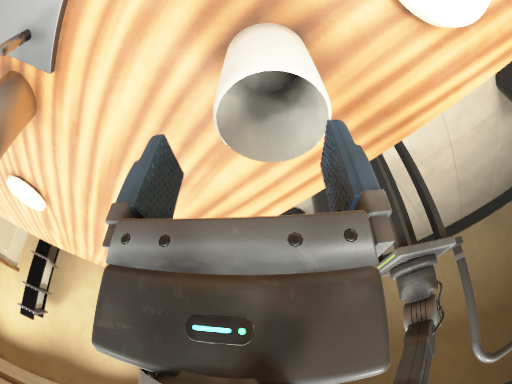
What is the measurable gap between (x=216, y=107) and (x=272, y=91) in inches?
5.26

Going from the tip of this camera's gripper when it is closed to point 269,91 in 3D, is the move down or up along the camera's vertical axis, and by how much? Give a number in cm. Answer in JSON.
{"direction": "up", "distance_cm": 9.2}

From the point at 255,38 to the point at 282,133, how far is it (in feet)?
0.280

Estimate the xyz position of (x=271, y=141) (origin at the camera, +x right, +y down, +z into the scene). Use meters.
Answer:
(0.013, -0.043, 0.179)

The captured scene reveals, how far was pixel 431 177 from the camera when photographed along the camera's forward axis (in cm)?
150.9

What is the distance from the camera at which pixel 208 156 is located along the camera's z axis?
0.330 meters

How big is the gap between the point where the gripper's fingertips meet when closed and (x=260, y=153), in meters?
0.042

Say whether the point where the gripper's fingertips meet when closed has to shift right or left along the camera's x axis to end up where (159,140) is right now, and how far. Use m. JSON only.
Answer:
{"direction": "left", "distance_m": 0.050}

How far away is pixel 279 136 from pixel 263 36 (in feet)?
0.287

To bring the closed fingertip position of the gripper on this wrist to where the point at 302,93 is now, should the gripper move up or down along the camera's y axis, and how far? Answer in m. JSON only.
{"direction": "up", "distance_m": 0.070}

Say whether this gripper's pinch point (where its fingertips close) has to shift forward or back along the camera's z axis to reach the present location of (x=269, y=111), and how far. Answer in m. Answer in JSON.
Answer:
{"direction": "forward", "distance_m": 0.079}

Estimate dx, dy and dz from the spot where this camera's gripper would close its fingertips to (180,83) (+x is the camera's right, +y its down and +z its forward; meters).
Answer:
(-0.086, -0.105, 0.099)

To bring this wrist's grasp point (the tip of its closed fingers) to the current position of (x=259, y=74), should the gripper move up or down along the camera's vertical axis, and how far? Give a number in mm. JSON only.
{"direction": "up", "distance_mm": 106}

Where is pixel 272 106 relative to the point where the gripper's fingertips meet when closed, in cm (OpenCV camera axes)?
(2.3, -6.3, 8.4)

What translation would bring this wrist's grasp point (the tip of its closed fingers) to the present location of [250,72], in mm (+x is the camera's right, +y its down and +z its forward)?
(3, -40, -22)

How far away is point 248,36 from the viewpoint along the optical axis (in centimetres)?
14.9

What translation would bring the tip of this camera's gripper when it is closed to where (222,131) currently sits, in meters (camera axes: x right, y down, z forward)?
(-0.018, -0.017, 0.019)

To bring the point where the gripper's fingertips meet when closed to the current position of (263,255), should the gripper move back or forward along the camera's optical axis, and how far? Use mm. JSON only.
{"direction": "back", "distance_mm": 67}

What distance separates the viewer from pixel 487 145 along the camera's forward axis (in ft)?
3.610

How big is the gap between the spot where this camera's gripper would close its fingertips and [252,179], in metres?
0.247
